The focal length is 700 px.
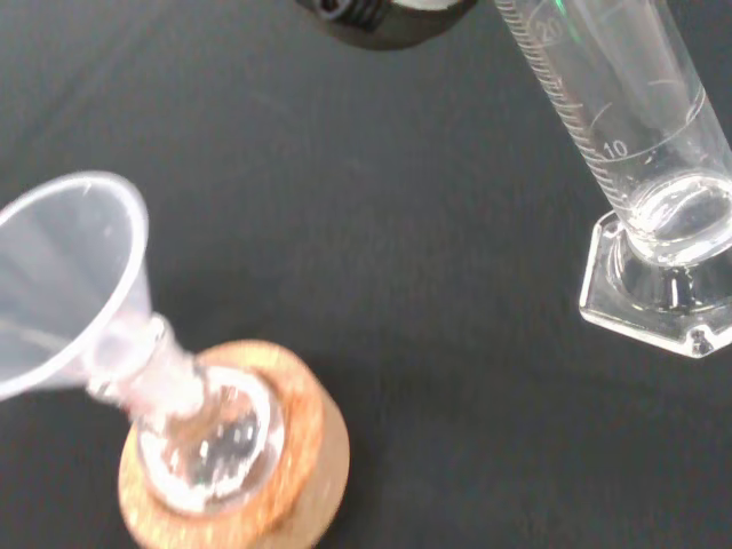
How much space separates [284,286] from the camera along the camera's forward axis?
1.077 feet

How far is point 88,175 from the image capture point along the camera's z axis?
0.431 m

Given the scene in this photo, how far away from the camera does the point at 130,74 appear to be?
0.487 m

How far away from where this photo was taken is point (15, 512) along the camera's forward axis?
298 millimetres

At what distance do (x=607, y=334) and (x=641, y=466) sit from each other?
0.051 m

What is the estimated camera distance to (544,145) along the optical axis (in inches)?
13.01

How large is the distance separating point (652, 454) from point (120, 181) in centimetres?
32.5

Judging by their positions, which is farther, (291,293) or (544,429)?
(291,293)

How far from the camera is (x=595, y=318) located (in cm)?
26.8

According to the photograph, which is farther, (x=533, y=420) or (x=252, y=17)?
(x=252, y=17)

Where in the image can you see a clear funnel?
(69,276)

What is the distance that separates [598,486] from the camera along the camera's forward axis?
0.233 m

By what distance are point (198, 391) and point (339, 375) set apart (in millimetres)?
69

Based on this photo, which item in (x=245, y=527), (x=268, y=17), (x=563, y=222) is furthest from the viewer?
(x=268, y=17)

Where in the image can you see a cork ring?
[246, 482]

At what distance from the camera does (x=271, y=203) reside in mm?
365

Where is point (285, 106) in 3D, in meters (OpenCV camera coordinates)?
(-0.049, -0.099, 0.411)

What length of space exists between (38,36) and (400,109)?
0.355 m

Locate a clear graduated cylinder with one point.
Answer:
[641, 172]

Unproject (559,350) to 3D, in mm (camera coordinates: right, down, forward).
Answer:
(72, 28, 266)
